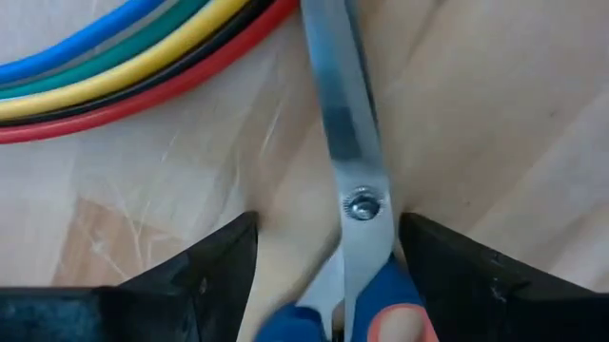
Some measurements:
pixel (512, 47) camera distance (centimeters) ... 7.8
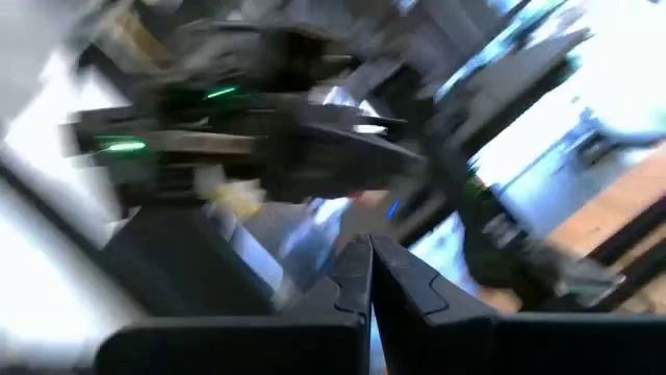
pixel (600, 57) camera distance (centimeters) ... 215.8
